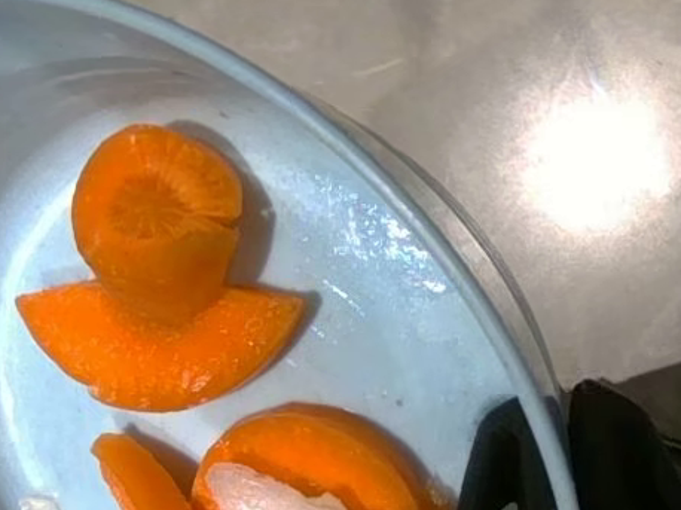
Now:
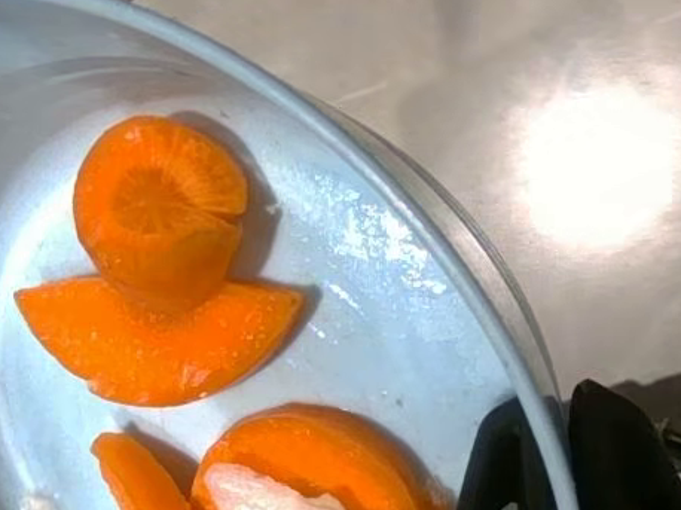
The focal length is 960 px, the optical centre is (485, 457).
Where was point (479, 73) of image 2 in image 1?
[489, 52]
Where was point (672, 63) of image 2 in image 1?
out of view
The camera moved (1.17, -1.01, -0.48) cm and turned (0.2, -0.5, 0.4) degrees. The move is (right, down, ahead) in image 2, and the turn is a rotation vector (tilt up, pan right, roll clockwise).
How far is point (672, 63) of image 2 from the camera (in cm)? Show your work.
In image 1: out of view, so can't triangulate
Depth ≈ 66.9 cm
